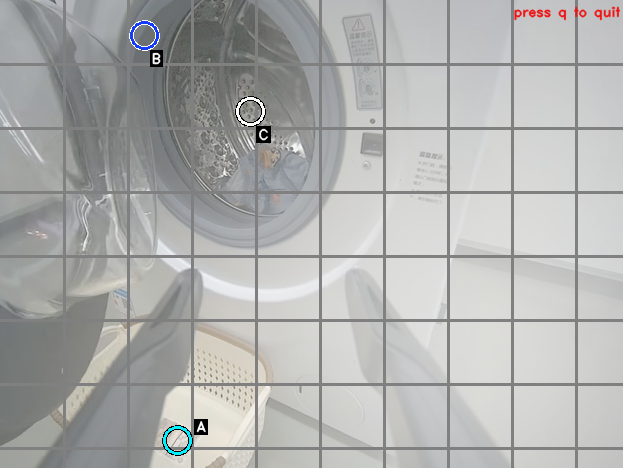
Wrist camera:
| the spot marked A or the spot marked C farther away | spot marked C |
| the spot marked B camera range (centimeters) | 43.7 |
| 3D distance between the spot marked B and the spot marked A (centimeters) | 57.3 |
